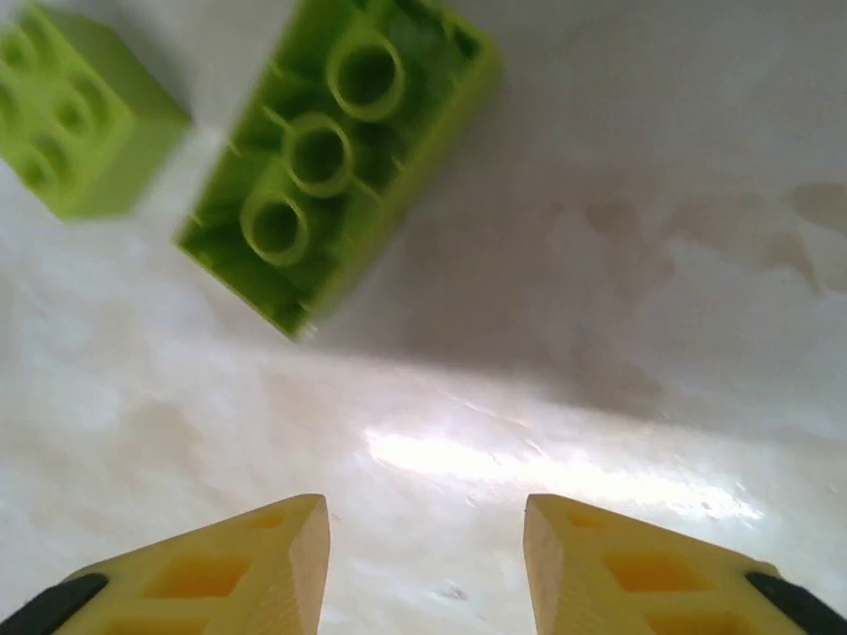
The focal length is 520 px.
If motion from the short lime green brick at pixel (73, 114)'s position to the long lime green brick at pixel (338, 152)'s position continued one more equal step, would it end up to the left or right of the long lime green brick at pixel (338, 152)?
right
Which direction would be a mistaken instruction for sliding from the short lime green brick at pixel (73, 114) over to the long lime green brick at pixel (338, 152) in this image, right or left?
left
